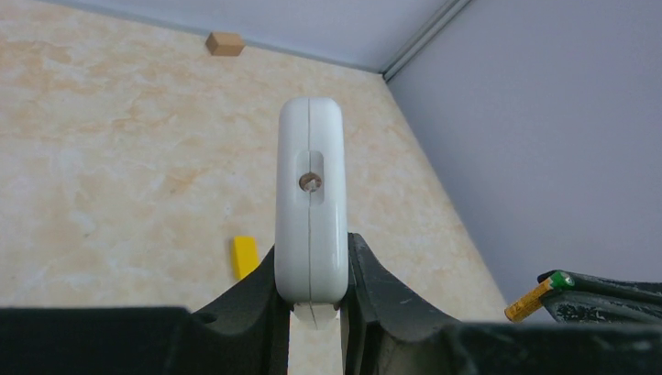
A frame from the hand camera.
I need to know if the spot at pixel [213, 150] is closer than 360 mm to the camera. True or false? false
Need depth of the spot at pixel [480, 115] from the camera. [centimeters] 81.6 cm
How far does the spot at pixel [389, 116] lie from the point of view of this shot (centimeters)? 83.0 cm
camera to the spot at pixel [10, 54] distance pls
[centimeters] 39.9 cm
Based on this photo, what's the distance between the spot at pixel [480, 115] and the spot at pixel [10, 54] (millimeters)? 761 mm
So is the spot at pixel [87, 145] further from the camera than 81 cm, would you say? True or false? false
